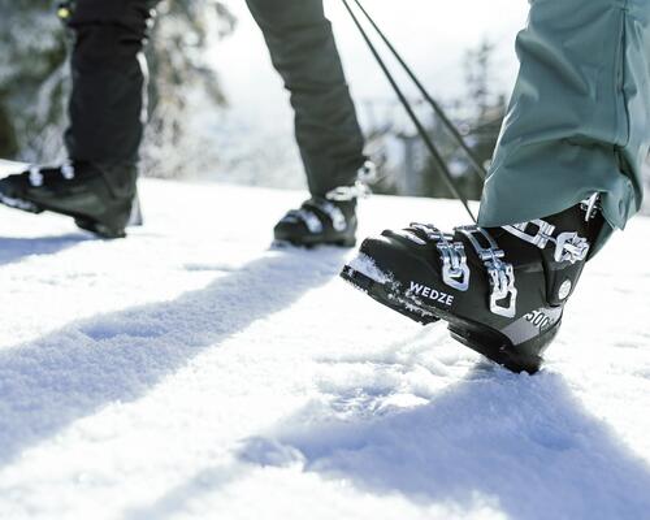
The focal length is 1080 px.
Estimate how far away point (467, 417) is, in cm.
133.1
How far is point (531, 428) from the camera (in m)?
1.33
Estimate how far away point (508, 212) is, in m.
1.52
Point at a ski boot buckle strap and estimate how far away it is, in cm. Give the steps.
Pixel: (494, 271)
Edges: (475, 226), (514, 316)
Span in pixels = √((514 − 475)² + (316 − 226)²) = 98 px
Actual span ≈ 13.4 cm
Distance from the camera = focal length × actual span / span in pixels = 1080 × 13.4 / 98 = 147.7 cm
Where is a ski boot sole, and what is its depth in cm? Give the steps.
Pixel: (455, 325)
Edges: (341, 276), (541, 362)
Span in pixels = √((541 − 341)² + (362 − 276)²) = 218 px
Actual span ≈ 30.3 cm
Distance from the camera = focal length × actual span / span in pixels = 1080 × 30.3 / 218 = 150.1 cm
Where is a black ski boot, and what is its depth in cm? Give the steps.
Pixel: (482, 280)
Edges: (347, 280), (579, 277)
Span in pixels = √((579 − 347)² + (280 − 277)²) = 232 px
Actual span ≈ 32.0 cm
Distance from the camera = focal length × actual span / span in pixels = 1080 × 32.0 / 232 = 149.0 cm
